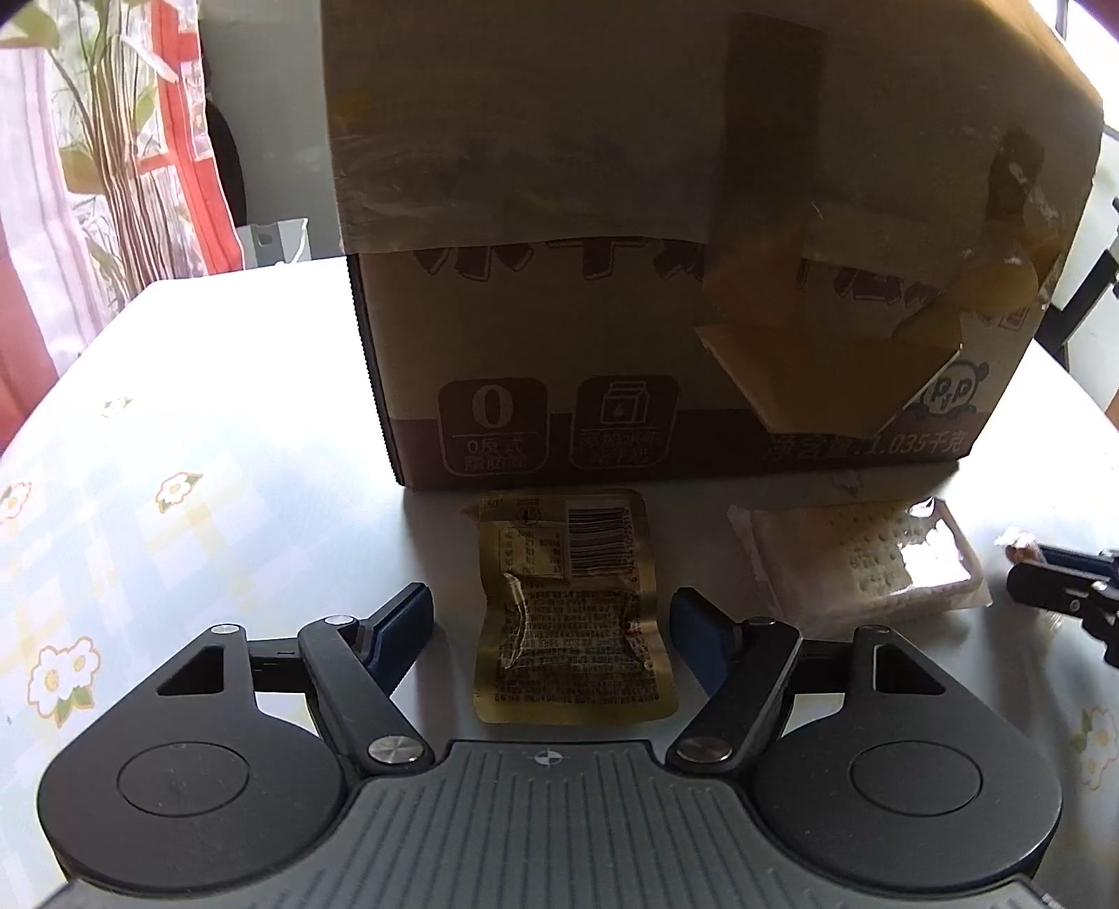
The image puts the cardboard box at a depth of 0.142 metres.
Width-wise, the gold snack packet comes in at 0.052 metres.
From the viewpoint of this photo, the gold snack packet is 0.156 metres away.
